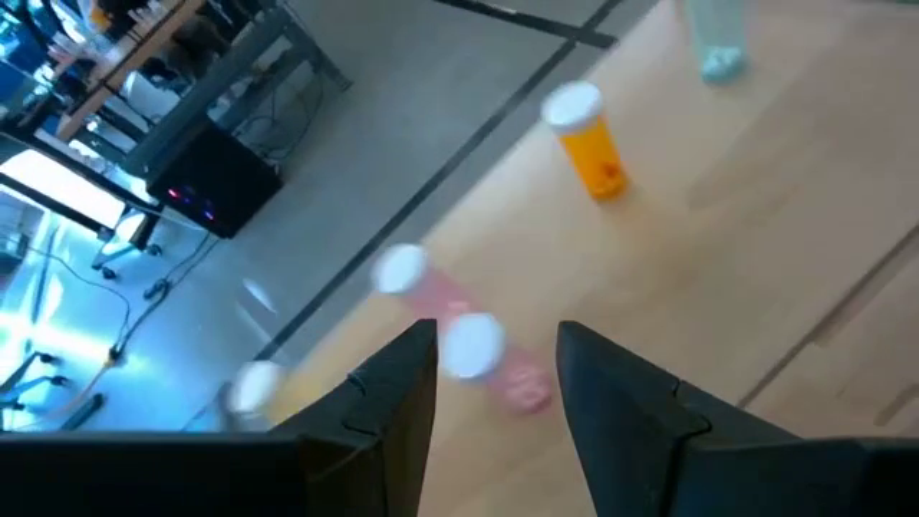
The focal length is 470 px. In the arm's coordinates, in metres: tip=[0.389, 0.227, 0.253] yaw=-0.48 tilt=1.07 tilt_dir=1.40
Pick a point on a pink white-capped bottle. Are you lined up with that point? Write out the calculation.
Pink white-capped bottle: pixel (494, 364)
Where the gripper would land if lowered straight down: (623, 452)
Offset right in the image: about -0.027 m
Offset up in the image: about 0.021 m
Image right, in the arm's axes = (cos(yaw), sin(yaw)) = (cos(-0.48), sin(-0.48)) = (0.887, -0.462)
Image up, in the arm's axes = (-sin(yaw), cos(yaw)) = (0.462, 0.887)
Move = offset right * image right + offset up * image up = -0.027 * (0.887, -0.462) + 0.021 * (0.462, 0.887) = (-0.014, 0.031) m
New position = tip + move = (0.389, 0.227) + (-0.014, 0.031) = (0.375, 0.258) m
Length of the move = sqrt((-0.014)^2 + 0.031^2) = 0.034 m
Lined up (within 0.02 m)? 0.034 >= 0.02, so no
